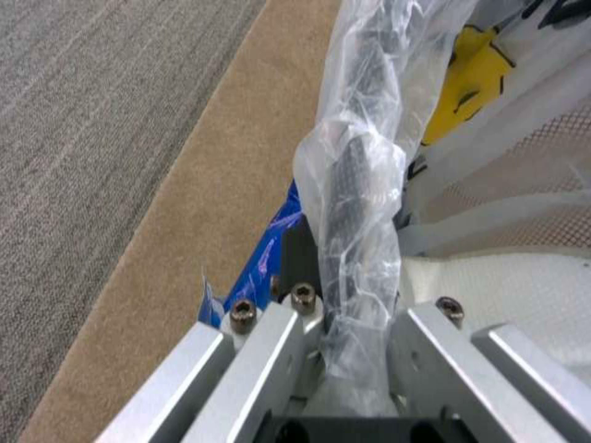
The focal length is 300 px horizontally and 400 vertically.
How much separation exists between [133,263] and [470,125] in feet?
1.390

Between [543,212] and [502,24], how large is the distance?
9.4 cm

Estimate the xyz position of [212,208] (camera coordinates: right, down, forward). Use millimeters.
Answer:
(-133, -17, 479)

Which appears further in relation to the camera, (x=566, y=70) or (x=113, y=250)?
(x=113, y=250)

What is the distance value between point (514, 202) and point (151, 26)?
66.2cm

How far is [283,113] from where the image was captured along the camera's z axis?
581mm

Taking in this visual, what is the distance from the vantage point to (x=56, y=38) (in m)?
0.545

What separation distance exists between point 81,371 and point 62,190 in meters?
0.211

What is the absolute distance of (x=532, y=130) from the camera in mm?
176

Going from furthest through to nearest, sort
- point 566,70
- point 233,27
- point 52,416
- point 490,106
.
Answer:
point 233,27 > point 52,416 > point 490,106 > point 566,70

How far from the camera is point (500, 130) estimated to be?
0.186 m

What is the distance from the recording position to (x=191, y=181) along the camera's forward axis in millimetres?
490

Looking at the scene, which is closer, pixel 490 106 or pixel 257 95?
pixel 490 106

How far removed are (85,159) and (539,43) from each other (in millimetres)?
556

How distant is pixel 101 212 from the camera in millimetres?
445

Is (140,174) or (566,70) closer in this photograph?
(566,70)

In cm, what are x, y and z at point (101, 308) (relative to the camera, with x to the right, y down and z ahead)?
(-25.6, 8.5, 39.3)

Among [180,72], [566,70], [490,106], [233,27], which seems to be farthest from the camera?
[233,27]

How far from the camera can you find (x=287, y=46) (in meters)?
0.651

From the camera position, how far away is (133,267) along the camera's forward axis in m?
0.422

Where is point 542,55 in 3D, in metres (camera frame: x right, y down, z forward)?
(0.127, -0.065, 0.154)

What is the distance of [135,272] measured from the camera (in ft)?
1.376

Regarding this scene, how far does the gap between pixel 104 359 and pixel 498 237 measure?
43.3 centimetres
